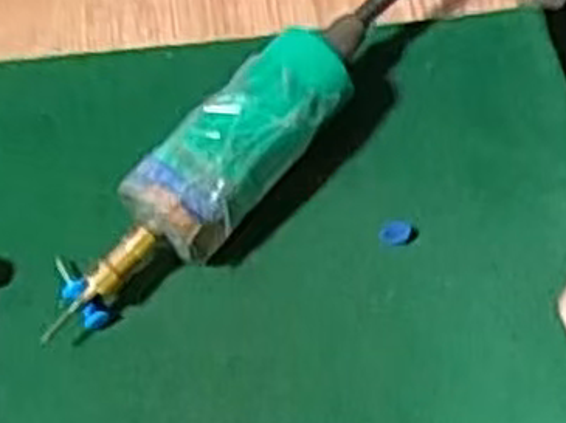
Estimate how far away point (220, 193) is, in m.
0.28
